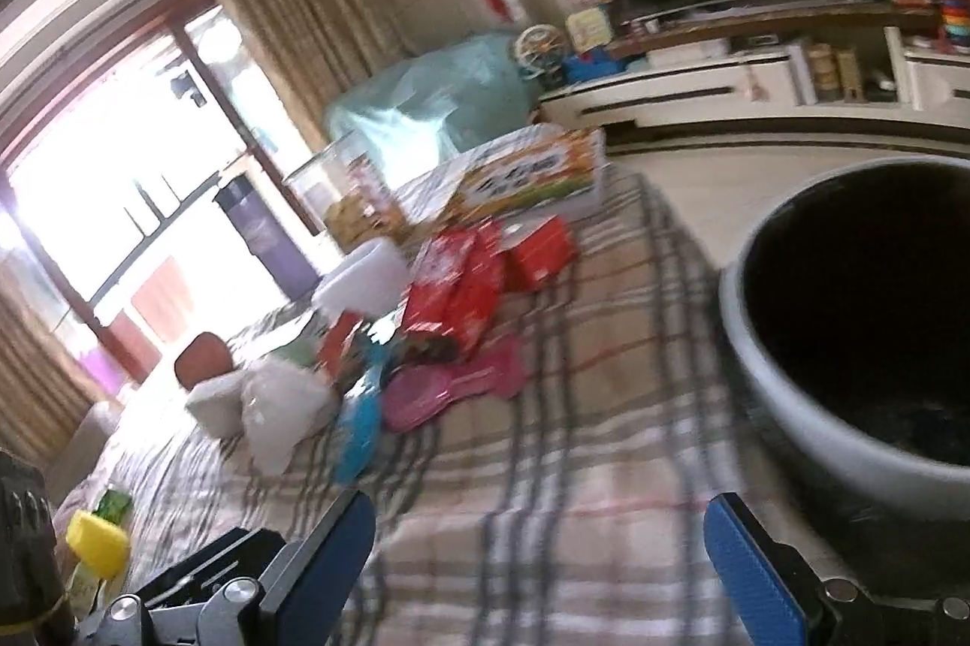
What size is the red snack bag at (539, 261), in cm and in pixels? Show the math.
Actual span ~ 4.1 cm
Edge pixels: (531, 222), (544, 284)
Span in pixels = sqrt((544 - 531)**2 + (284 - 222)**2) = 63 px
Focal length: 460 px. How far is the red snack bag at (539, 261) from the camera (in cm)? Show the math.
Depth = focal length * actual span / span in pixels = 460 * 4.1 / 63 = 29.9 cm
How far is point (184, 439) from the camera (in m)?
0.48
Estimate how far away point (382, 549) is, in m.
0.20
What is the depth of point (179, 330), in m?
2.77
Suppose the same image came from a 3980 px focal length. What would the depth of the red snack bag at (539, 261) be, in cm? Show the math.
Depth = focal length * actual span / span in pixels = 3980 * 4.1 / 63 = 259.0 cm
